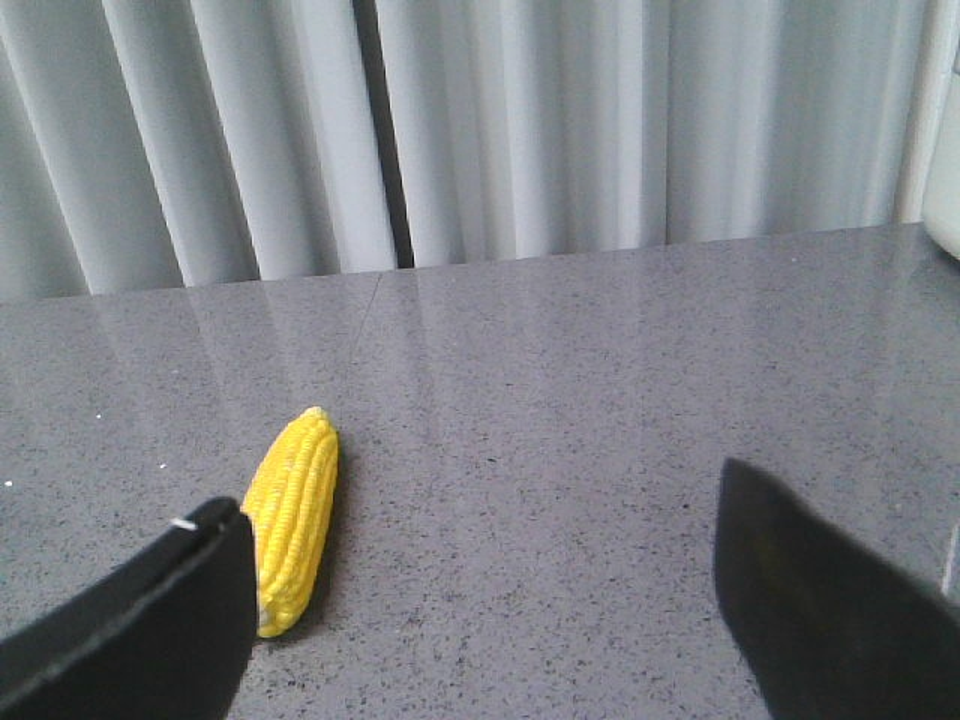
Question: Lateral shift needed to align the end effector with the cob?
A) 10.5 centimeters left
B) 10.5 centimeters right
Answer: A

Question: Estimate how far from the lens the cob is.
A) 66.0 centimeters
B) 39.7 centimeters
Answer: B

